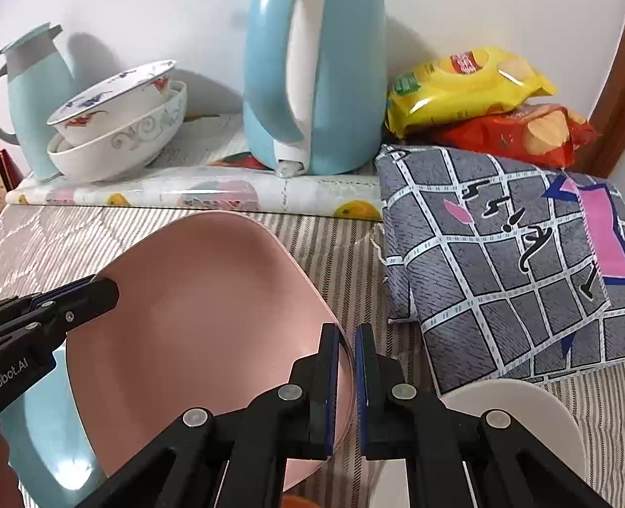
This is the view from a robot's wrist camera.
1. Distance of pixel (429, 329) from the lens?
156mm.
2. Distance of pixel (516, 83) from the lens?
207mm.
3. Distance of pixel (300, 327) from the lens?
139mm.
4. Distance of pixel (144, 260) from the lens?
153mm.
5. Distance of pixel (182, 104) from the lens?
300mm.
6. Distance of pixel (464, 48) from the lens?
280mm.
